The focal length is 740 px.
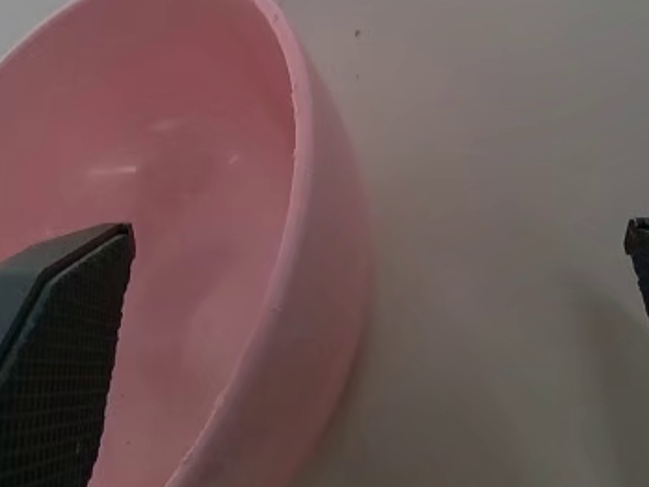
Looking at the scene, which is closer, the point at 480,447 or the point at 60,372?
the point at 60,372

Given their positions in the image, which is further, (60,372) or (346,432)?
(346,432)

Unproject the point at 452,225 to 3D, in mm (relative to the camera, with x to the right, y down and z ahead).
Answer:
(28, -4, 161)

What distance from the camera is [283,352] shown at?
10.9 cm

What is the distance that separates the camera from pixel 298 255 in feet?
0.349

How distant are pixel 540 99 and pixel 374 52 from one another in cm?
5.5

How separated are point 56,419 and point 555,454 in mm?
85

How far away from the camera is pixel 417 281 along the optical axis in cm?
15.9

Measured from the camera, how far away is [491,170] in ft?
0.530

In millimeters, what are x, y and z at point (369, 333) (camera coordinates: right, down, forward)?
(9, 19, 158)

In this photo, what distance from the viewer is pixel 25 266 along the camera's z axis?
0.078 m

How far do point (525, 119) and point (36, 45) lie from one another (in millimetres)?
123

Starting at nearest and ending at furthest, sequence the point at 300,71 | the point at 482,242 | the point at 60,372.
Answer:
the point at 60,372, the point at 300,71, the point at 482,242

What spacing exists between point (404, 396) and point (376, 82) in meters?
0.088

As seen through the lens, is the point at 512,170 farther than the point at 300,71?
Yes

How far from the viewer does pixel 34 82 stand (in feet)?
0.621

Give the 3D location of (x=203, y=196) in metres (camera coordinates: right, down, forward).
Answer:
(-0.032, -0.013, 0.191)

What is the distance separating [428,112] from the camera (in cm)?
18.1

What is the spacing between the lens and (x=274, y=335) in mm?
105

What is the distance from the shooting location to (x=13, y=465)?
0.218 feet

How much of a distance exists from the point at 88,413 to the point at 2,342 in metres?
0.022

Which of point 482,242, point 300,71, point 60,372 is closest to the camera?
point 60,372

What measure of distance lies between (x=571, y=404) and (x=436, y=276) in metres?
0.040
